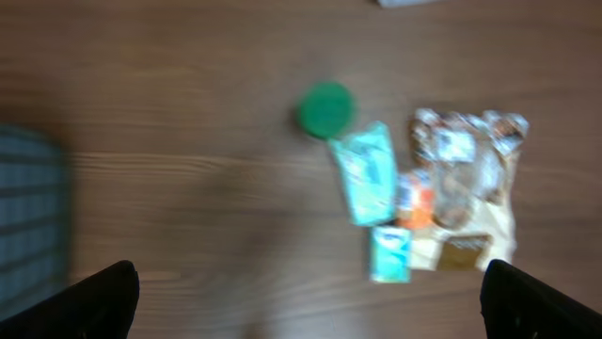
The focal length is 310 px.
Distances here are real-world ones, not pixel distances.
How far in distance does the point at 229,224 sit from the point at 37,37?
1.203 feet

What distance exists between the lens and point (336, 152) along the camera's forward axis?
1.353ft

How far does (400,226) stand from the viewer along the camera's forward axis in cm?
40.7

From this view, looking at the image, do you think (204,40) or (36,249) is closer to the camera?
(36,249)

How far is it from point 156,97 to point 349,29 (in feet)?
0.943

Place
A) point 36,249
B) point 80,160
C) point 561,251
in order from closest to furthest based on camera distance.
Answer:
point 36,249 → point 80,160 → point 561,251

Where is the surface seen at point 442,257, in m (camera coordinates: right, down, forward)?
(0.198, 0.123, 0.429)

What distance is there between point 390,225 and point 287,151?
0.175 metres

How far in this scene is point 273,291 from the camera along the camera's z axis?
1.413 ft

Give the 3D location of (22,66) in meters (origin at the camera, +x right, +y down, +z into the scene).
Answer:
(-0.381, -0.142, 0.412)

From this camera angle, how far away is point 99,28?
417 millimetres

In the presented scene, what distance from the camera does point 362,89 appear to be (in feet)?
1.429

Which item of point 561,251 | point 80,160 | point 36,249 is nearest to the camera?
point 36,249

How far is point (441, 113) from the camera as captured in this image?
1.449ft

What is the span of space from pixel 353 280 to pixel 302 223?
0.359 feet

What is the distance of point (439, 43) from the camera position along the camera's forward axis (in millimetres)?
441

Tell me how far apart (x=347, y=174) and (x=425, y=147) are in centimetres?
11.4

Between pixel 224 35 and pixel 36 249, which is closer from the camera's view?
pixel 36 249

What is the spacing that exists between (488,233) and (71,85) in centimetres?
61.6

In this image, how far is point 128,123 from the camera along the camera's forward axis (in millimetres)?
420

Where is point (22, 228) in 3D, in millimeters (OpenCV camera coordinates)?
(-287, 59, 310)

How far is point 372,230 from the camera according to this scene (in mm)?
425
